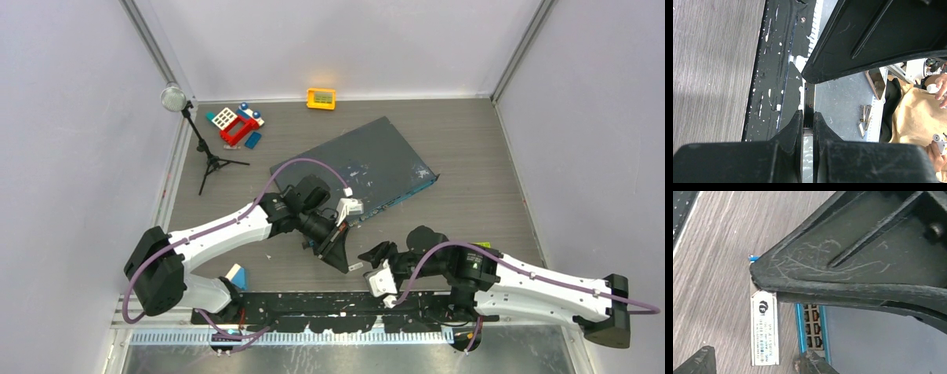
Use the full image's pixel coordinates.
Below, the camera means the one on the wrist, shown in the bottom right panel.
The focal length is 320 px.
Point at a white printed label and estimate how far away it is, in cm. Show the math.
Position in the image: (764, 327)
Endpoints: (764, 290), (765, 365)
Span in the image = √((765 − 764)² + (365 − 290)²) = 75 px
Actual span ≈ 3.5 cm
Distance from the camera = focal length × actual span ÷ span in the image = 320 × 3.5 ÷ 75 = 14.9 cm
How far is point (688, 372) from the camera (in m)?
0.11
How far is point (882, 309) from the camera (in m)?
0.16
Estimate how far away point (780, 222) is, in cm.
35.6
